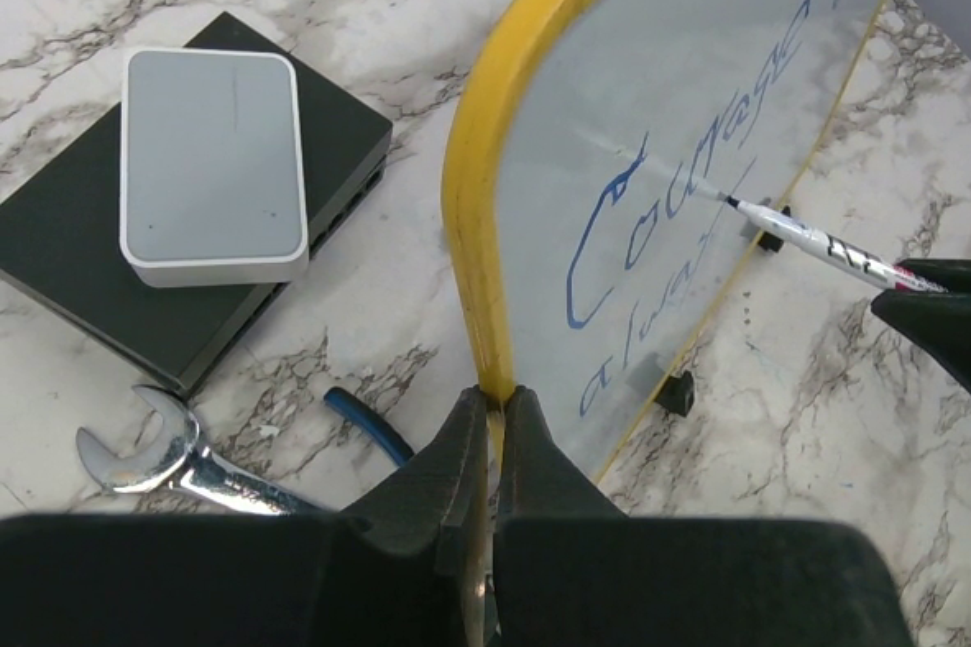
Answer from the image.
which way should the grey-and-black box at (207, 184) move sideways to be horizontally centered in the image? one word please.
right
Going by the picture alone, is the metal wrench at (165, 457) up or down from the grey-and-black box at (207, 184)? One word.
down
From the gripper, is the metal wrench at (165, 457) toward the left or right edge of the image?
left
